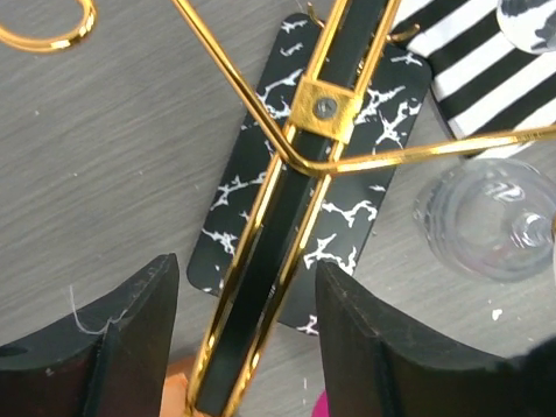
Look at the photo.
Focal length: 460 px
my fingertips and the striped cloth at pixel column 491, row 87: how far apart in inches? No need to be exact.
14

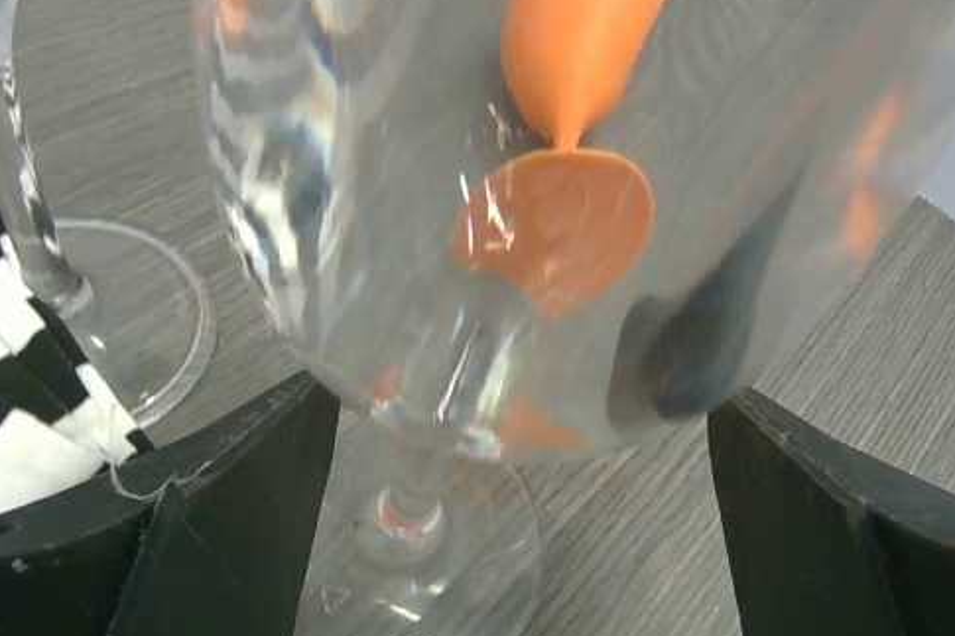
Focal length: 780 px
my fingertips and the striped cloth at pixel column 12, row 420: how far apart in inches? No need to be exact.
4

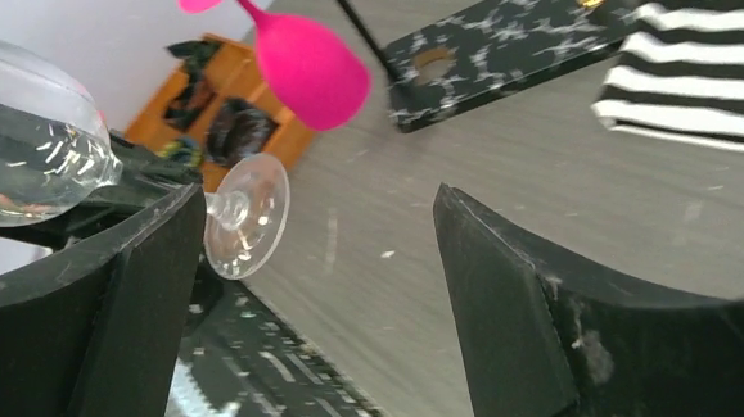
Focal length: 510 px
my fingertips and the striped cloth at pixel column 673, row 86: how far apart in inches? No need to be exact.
16

